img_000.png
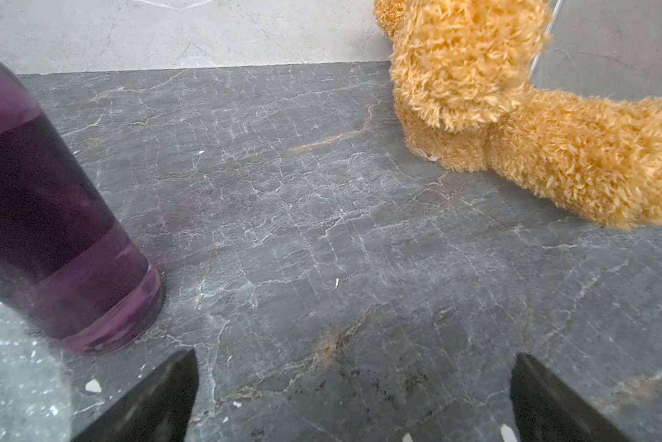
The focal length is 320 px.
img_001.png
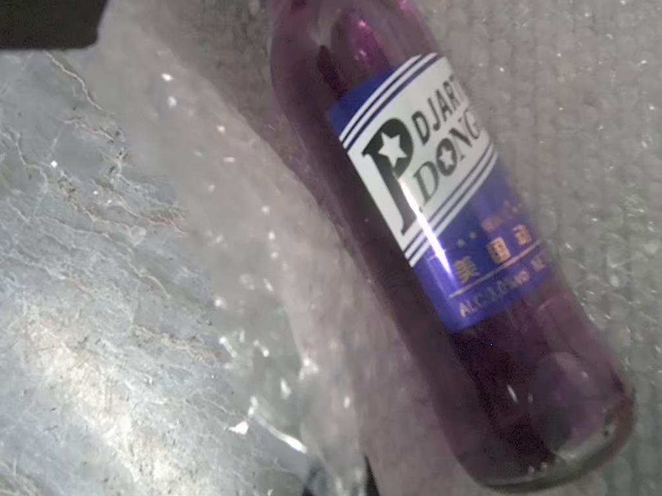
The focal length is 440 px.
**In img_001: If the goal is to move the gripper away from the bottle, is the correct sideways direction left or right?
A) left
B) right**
A) left

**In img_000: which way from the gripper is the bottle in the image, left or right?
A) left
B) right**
A) left

